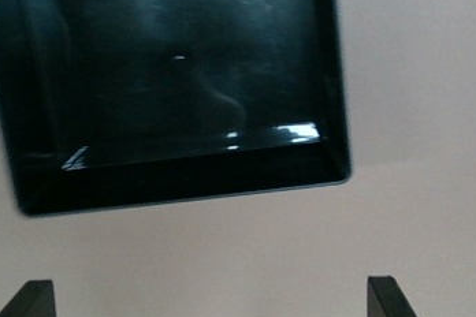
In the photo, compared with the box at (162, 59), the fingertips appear lower.
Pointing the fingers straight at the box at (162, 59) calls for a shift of 7.6 cm to the left and 5.1 cm up.
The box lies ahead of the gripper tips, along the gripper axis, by 41.3 cm.
